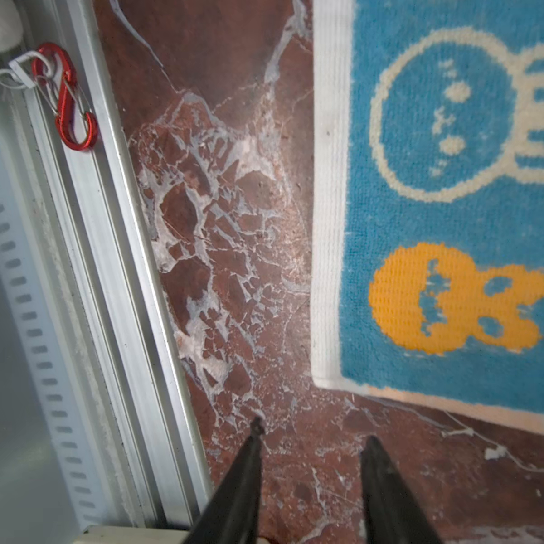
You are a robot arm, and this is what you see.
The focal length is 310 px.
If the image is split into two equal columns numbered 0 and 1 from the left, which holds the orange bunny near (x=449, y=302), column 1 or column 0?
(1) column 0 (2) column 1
(2) column 1
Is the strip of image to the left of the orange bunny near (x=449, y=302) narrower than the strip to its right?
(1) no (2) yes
(1) no
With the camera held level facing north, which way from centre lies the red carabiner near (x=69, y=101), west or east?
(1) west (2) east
(1) west
